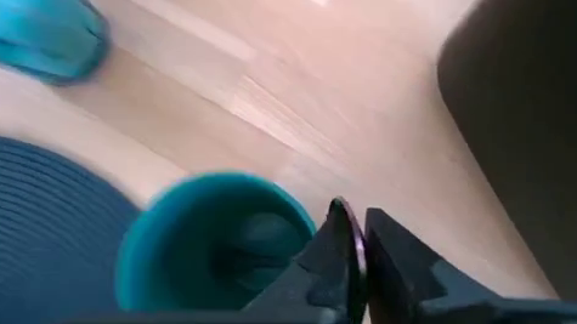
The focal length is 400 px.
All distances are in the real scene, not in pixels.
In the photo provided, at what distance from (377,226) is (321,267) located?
25 millimetres

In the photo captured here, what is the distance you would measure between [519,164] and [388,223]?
5.48 inches

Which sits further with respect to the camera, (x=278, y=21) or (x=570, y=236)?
(x=278, y=21)

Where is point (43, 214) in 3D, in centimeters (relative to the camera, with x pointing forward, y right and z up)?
(25.9, -15.6, -3.3)

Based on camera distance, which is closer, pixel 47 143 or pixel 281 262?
pixel 281 262

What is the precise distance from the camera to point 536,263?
22.7cm

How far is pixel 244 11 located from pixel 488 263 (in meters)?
0.226

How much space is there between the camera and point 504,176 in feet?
0.697

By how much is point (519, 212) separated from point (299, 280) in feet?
0.647

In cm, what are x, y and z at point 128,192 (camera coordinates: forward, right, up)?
(25.9, -10.2, -2.0)

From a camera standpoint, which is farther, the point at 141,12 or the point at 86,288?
the point at 141,12

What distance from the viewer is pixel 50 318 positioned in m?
0.249

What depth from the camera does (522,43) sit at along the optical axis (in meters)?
0.151

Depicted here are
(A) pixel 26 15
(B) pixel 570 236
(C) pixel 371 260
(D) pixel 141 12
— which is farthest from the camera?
(D) pixel 141 12

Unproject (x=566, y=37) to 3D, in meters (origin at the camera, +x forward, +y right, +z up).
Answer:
(0.129, 0.096, 0.043)

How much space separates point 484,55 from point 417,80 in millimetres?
75

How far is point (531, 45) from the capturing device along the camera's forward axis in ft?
0.481

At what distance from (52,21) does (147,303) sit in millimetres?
170

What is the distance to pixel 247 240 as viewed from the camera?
0.222 meters

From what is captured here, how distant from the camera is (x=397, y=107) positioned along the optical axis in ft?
0.820

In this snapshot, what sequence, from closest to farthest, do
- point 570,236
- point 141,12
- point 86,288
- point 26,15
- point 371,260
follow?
point 371,260
point 570,236
point 26,15
point 86,288
point 141,12

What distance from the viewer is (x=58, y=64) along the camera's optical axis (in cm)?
24.9

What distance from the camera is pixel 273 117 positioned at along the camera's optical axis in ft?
0.843
